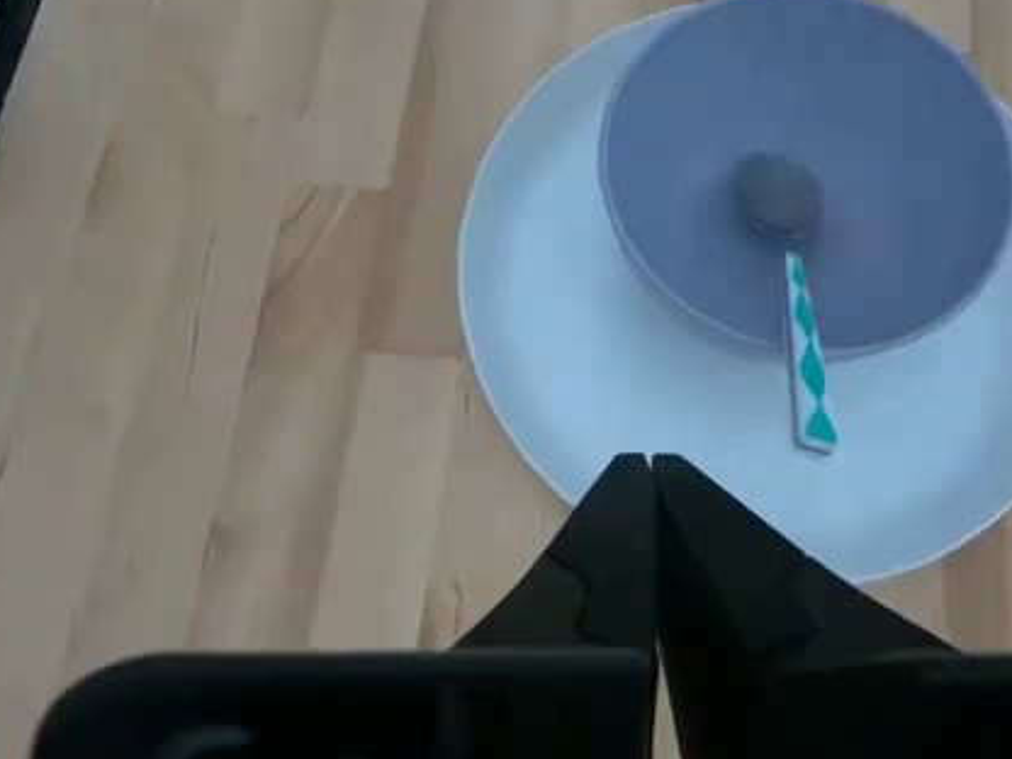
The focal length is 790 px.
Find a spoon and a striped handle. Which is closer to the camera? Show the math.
Spoon: pixel (772, 183), depth ≈ 34.3 cm
Striped handle: pixel (811, 380), depth ≈ 23.0 cm
Compare the depths: 23.0 < 34.3
Answer: striped handle
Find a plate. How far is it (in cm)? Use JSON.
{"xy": [604, 380], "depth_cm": 33.4}
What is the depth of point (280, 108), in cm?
37.9
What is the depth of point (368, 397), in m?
0.337
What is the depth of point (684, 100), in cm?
31.8
